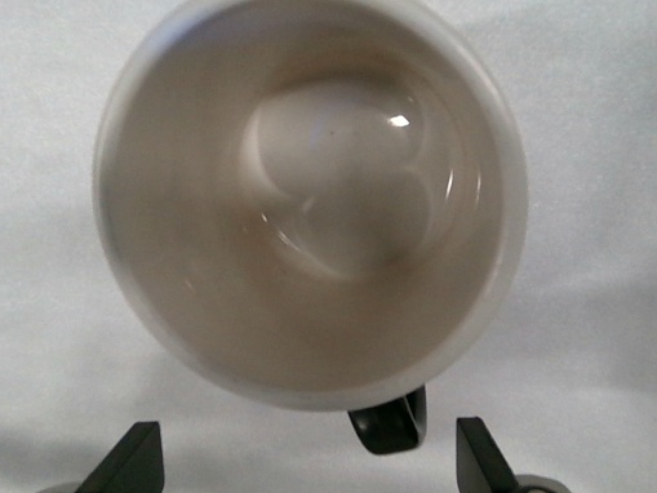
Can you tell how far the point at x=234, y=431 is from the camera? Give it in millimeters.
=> About 219 mm.
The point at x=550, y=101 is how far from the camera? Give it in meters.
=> About 0.169 m.
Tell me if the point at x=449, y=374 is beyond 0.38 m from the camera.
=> No.
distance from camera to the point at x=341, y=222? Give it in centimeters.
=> About 18.4 cm.
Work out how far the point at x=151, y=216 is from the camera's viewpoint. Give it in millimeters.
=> About 131 mm.
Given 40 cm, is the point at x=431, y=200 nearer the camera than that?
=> Yes.
